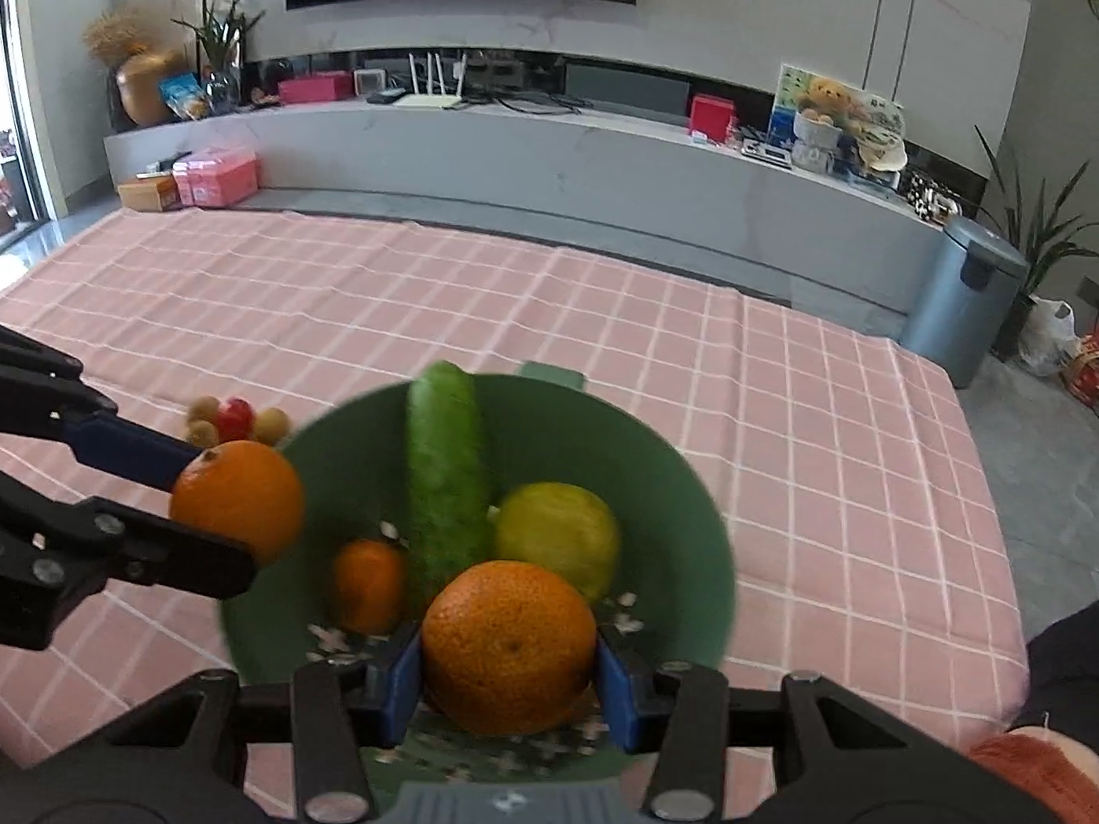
### Would the red cherry tomato @ (x=234, y=424) appear on the left or right if this photo were shown unmirrored?
left

### Cutting the photo along a vertical line between the cucumber @ (x=448, y=483) and the red cherry tomato @ (x=234, y=424), which half, left or right, would the cucumber @ (x=448, y=483) end up in?
right

### If the camera moved only as far as the red cherry tomato @ (x=234, y=424) is away, would it still fall short of the brown fruit @ (x=509, y=633)?
no

